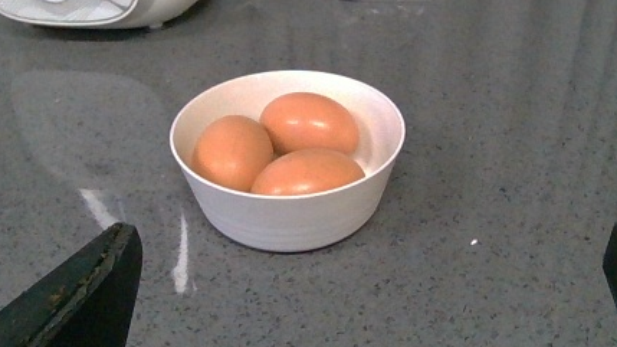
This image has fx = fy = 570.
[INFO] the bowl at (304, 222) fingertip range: 6.3 inches.
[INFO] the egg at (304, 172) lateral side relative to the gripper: Left.
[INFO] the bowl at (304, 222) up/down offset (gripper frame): Down: 4.1 inches.
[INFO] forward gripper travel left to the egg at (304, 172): 5.5 inches.
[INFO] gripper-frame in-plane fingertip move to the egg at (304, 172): Left: 0.6 inches; down: 3.4 inches.
